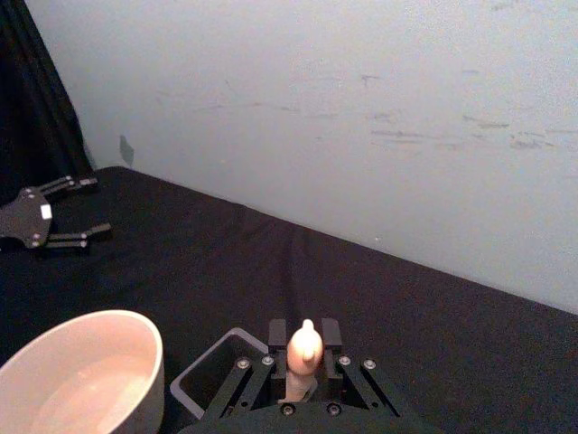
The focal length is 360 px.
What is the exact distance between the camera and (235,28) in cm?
46.3

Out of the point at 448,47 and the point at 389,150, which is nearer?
the point at 448,47

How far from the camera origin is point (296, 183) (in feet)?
1.729

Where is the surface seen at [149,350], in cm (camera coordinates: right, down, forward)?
(-12.1, 11.6, 30.9)

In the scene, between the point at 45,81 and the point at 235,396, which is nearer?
the point at 235,396

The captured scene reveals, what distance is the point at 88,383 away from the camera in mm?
319

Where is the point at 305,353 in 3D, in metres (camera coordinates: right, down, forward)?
(0.007, 0.055, 0.144)

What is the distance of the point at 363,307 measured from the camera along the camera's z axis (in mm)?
389

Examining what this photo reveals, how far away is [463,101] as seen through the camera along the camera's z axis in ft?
1.103

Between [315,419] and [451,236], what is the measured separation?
365mm

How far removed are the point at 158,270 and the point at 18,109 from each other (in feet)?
2.214

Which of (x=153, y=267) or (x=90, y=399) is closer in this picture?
(x=90, y=399)

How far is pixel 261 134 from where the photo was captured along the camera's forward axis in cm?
52.3

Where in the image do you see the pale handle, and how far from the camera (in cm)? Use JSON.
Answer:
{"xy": [304, 348], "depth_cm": 14.4}

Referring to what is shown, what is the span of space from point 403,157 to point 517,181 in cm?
11.4

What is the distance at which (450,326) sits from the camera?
355 millimetres

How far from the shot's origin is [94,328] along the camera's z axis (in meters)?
0.320

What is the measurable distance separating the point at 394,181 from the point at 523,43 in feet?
0.588
